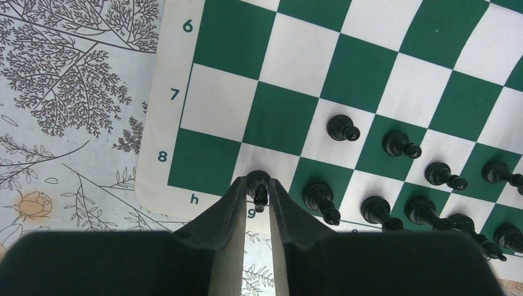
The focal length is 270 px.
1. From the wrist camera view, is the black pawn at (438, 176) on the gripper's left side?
no
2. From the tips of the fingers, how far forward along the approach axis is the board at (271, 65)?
5.0 centimeters forward.
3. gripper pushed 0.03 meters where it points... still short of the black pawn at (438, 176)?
no
